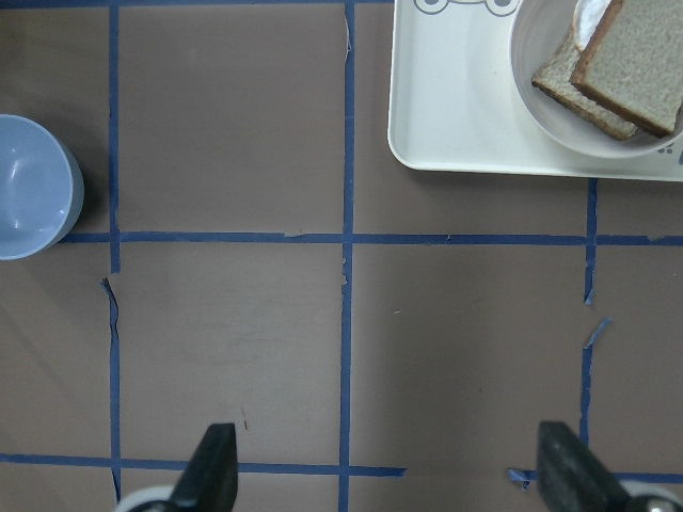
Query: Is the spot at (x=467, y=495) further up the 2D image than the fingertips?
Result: no
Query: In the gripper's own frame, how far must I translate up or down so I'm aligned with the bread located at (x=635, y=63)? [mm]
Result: up: 198 mm
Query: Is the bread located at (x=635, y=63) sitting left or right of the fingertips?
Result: right
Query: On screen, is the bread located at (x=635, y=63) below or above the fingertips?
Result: above
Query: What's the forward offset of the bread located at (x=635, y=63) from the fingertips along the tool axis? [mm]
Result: about 304 mm
